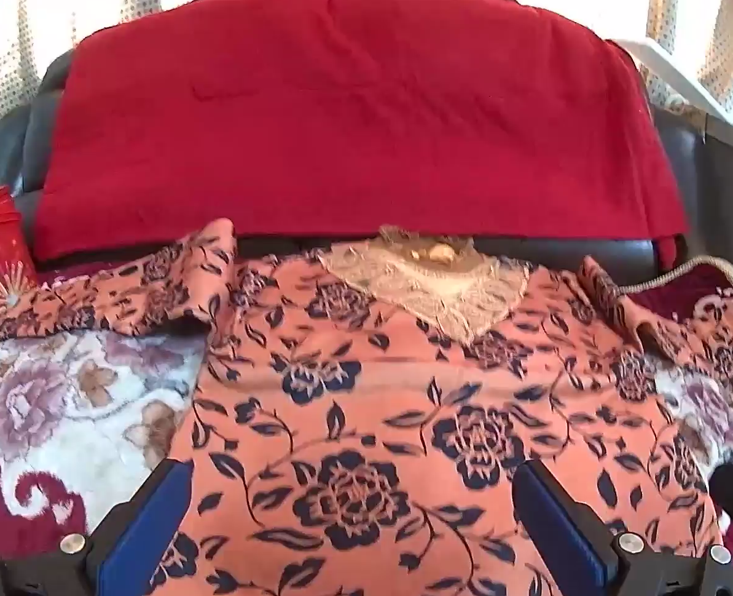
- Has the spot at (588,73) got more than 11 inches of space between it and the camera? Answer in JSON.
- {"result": true}
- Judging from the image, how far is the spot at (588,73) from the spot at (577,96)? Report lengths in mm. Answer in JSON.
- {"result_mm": 70}
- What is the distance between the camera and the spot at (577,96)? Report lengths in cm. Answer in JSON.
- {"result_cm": 56.1}
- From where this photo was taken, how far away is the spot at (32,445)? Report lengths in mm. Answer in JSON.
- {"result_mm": 201}
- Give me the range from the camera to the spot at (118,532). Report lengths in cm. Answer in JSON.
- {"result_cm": 5.9}
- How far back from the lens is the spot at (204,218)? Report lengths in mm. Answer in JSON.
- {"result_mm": 523}
